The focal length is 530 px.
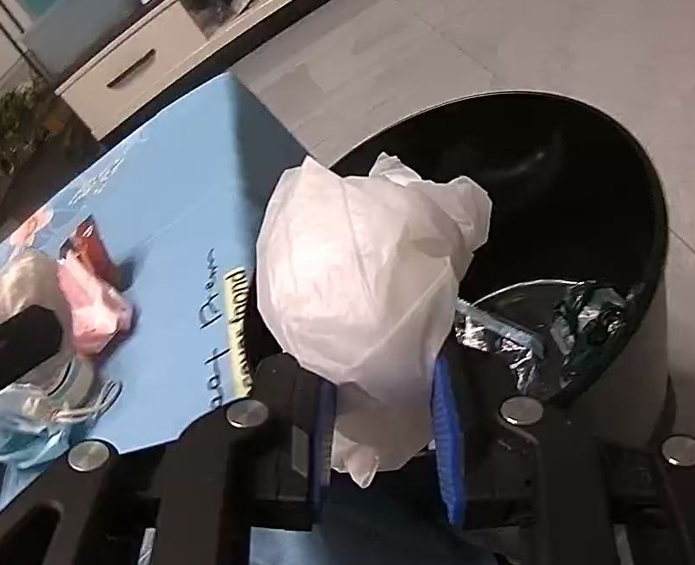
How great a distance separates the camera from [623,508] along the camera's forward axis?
66 millimetres

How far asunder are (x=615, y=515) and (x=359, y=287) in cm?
5.9

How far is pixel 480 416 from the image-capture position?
0.274 ft

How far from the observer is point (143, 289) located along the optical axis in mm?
383

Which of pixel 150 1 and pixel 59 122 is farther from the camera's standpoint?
pixel 59 122

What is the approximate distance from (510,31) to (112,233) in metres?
1.00

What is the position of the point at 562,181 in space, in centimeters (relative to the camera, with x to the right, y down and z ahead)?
(13.3, -5.9, 30.5)

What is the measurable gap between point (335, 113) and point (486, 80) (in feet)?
1.30

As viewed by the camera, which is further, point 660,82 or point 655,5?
point 655,5

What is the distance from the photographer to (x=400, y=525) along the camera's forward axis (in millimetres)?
289

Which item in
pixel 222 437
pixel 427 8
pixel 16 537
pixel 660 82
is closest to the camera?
pixel 16 537

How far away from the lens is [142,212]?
466 mm

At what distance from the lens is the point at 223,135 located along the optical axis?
1.541ft

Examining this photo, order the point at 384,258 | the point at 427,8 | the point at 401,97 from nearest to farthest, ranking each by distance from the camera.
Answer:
the point at 384,258, the point at 401,97, the point at 427,8

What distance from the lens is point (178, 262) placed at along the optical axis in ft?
1.24

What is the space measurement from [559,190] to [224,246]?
22.5cm

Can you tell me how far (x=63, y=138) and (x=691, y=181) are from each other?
1.99 m

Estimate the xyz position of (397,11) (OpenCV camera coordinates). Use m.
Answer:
(0.145, -0.808, 1.439)

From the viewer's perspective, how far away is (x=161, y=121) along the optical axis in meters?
0.58

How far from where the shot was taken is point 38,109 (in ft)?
6.06

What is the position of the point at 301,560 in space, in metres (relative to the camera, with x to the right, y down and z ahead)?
(-0.021, 0.118, 0.201)

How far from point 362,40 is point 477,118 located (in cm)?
126.9

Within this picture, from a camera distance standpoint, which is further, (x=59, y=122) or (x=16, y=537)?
(x=59, y=122)
